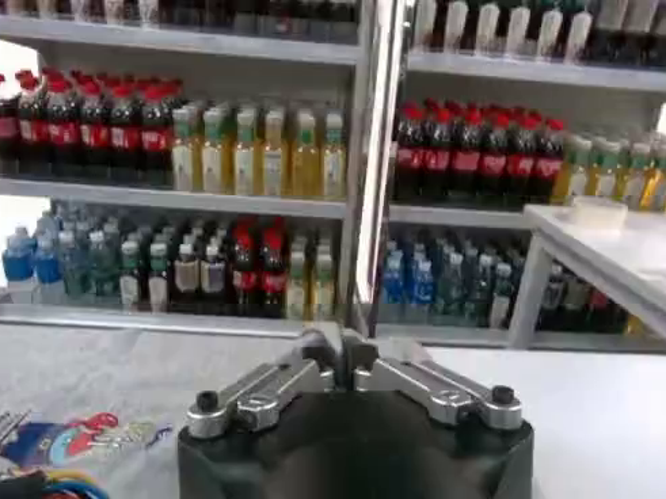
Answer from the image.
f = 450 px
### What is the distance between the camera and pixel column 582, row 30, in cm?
It's 104.4 cm away.

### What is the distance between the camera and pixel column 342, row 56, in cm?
It's 102.6 cm away.

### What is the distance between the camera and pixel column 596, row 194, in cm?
It's 115.1 cm away.

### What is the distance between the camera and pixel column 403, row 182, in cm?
It's 112.8 cm away.

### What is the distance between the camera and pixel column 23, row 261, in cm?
It's 112.8 cm away.

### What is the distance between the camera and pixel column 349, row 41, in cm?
It's 105.1 cm away.

